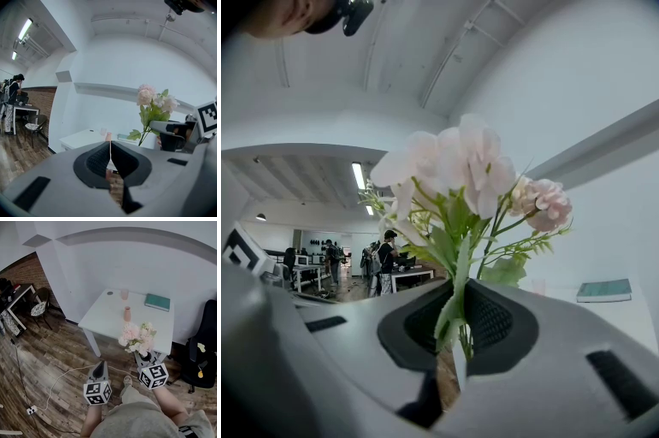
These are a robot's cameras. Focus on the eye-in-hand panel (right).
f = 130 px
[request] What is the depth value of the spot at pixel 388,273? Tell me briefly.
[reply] Depth: 2.13 meters.
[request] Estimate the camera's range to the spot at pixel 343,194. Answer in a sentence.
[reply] That's 4.62 meters.
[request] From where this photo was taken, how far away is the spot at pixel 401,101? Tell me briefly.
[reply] Approximately 1.49 meters.
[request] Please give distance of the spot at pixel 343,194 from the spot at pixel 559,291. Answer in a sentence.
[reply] I get 6.26 meters.
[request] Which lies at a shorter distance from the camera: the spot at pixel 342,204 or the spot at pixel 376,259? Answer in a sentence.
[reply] I'd say the spot at pixel 376,259.
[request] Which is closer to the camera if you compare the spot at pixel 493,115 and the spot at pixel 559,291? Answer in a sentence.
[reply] The spot at pixel 559,291 is closer to the camera.
